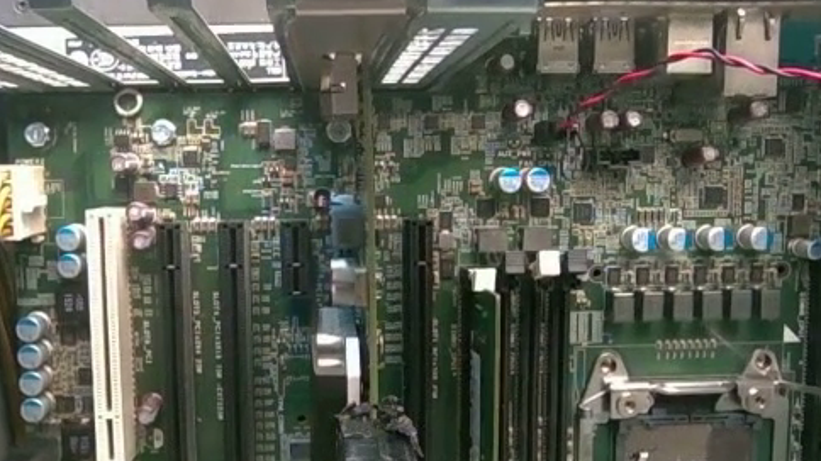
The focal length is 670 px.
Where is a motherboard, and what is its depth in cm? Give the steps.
Location: (570, 288)
Edges: (19, 282), (806, 310)
Size in pixels = √((806 - 19)² + (310 - 282)²) = 787 px
True size ≈ 27.3 cm
Depth = focal length × true size / size in pixels = 670 × 27.3 / 787 = 23.2 cm
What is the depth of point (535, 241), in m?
0.225
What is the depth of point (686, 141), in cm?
22.7
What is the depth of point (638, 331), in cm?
23.2
